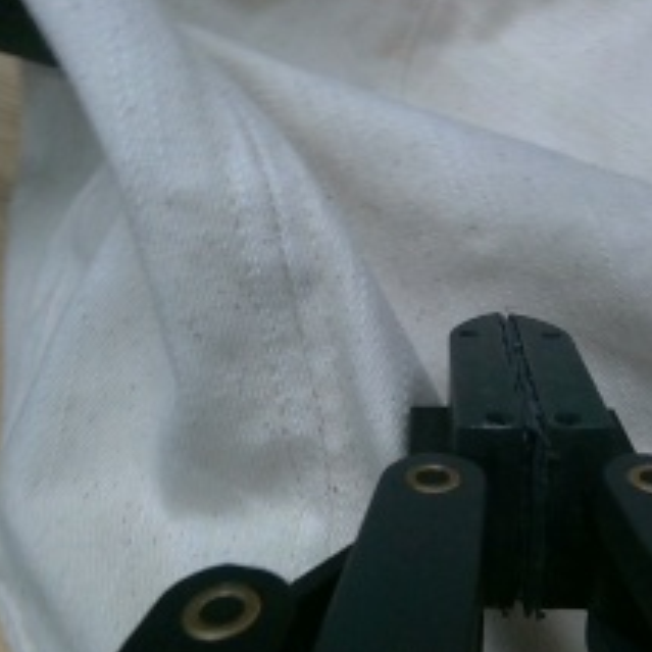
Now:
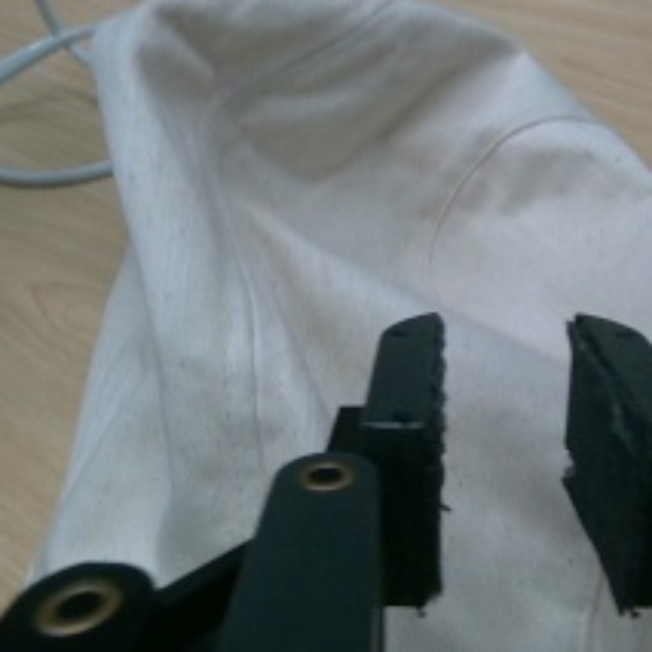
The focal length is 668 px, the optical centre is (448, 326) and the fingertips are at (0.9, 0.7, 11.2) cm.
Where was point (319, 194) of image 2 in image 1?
[264, 28]
